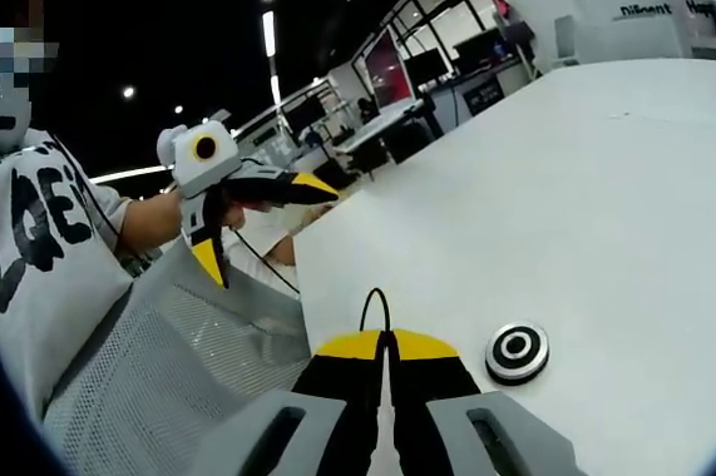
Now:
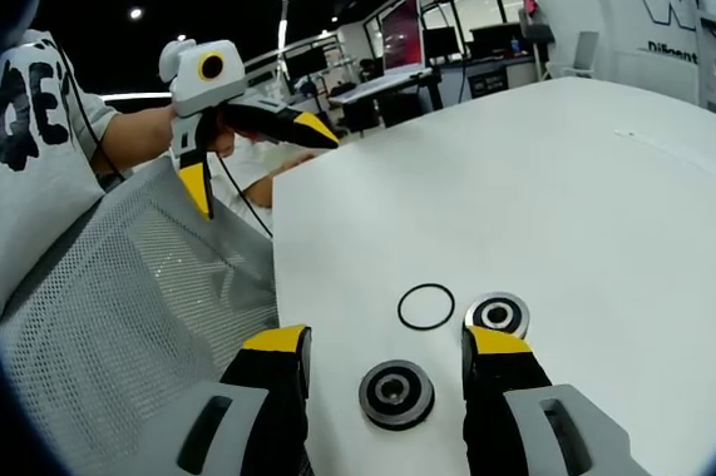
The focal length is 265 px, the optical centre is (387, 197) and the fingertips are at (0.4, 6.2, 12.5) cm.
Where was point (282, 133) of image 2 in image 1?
[285, 196]
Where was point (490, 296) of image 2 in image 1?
[509, 326]
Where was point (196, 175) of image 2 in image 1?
[207, 251]
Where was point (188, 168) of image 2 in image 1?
[199, 245]
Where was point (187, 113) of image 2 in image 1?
[192, 194]
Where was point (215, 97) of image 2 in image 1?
[214, 175]
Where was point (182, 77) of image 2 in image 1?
[180, 162]
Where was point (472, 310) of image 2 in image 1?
[491, 343]
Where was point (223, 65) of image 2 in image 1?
[216, 144]
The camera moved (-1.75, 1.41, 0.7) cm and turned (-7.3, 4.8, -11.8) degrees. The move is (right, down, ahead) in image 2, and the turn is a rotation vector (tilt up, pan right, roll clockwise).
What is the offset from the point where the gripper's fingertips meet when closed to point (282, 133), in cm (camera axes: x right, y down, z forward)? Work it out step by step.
In image 1: (285, 196)
Lens distortion: too large to triangulate
Estimated depth ≈ 23.2 cm
Right of the camera ≈ -9.9 cm
Down from the camera ≈ -6.1 cm
From the fingertips = (right, down, depth) − fingertips = (-9.9, -6.1, 23.2) − (0.4, 6.2, 12.5) = (-10.3, -12.3, 10.7) cm
Is that point where the fingertips would close? no
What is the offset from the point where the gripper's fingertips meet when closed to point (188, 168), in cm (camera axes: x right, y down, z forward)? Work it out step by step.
In image 1: (199, 245)
Lens distortion: too large to triangulate
Estimated depth ≈ 17.2 cm
Right of the camera ≈ -16.3 cm
Down from the camera ≈ -2.4 cm
From the fingertips = (right, down, depth) − fingertips = (-16.3, -2.4, 17.2) − (0.4, 6.2, 12.5) = (-16.7, -8.6, 4.7) cm
Is that point where the fingertips would close? no
